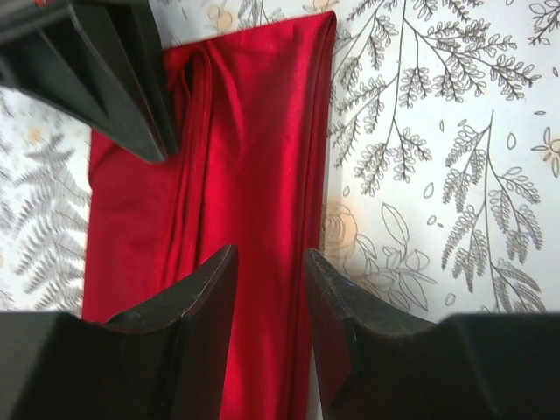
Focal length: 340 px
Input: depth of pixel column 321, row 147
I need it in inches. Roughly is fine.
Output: I'd say 7 in.
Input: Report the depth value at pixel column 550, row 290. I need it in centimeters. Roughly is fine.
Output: Roughly 13 cm.
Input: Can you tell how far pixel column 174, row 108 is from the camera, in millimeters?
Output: 204 mm.
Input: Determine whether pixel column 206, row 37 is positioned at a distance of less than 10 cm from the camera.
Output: No
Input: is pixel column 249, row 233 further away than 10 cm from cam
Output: Yes
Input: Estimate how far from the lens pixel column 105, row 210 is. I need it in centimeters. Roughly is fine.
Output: It's about 22 cm away.
